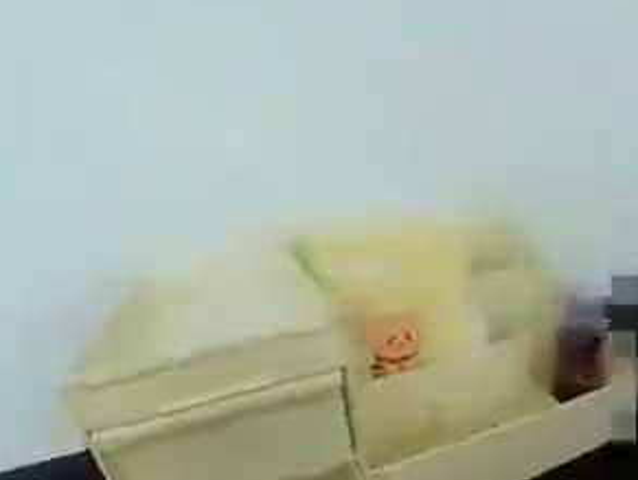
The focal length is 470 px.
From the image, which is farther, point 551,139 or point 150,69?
point 551,139

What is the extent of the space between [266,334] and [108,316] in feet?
0.82

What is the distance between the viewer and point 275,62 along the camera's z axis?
0.39m

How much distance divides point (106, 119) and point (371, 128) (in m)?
0.23

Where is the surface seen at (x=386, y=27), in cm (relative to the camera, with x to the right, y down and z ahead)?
(5.4, -20.3, 40.5)

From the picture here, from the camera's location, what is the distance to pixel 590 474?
0.24 meters

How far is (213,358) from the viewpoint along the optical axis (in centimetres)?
19.7

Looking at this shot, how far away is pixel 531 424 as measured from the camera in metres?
0.24

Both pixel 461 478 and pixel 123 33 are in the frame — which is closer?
pixel 461 478

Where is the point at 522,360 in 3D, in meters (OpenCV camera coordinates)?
(0.148, 0.085, 0.307)

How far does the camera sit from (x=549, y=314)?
1.139 feet

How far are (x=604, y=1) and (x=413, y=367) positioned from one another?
51.2cm

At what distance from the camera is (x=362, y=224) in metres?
0.43

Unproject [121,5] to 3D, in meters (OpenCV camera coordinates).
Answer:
(-0.180, -0.213, 0.347)

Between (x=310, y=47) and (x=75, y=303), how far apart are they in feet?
0.99

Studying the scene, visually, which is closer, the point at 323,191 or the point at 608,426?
the point at 608,426

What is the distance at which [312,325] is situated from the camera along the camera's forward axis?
0.20 metres

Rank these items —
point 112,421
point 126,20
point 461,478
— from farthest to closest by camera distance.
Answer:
point 126,20, point 461,478, point 112,421

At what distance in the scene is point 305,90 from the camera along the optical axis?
1.308ft

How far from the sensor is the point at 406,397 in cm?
29.2

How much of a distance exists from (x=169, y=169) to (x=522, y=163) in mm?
351

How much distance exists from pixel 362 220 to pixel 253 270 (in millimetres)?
128

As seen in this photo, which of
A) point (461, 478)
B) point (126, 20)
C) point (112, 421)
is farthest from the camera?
point (126, 20)
